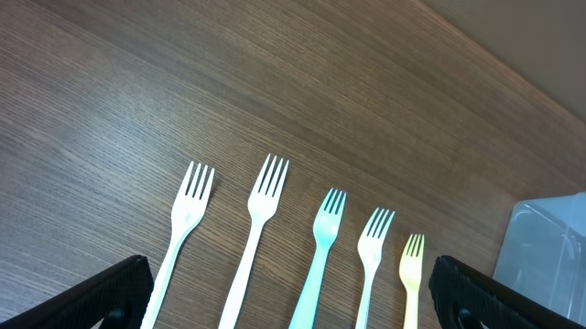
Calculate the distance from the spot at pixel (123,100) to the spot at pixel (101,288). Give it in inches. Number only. 9.4
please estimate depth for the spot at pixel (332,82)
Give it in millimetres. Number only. 326
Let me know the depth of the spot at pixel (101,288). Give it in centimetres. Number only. 7.2
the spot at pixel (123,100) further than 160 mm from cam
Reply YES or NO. YES
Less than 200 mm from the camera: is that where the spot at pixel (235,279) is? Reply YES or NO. NO
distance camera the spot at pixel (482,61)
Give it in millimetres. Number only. 392
